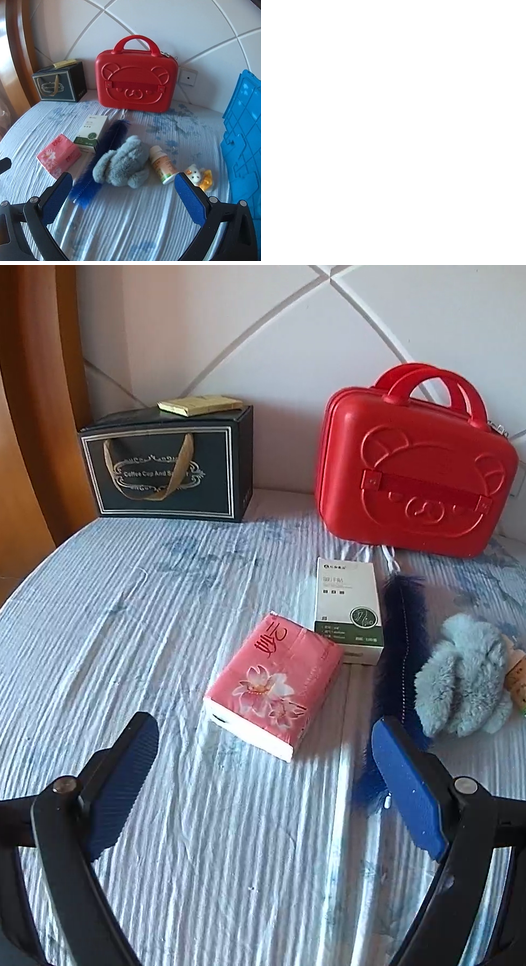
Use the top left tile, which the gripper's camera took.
**Question:** Work out which of the dark blue feather located at (107, 142) and the grey plush toy located at (124, 162) is closer to the camera.
**Answer:** The grey plush toy is in front.

**Question:** Work out which of the red bear suitcase located at (136, 78) and the dark gift box located at (60, 84) is closer to the camera.
**Answer:** The red bear suitcase is in front.

**Question:** Work out which of the pink tissue pack located at (59, 155) and the point at (114, 84) is closer to the camera.
**Answer:** The pink tissue pack located at (59, 155) is in front.

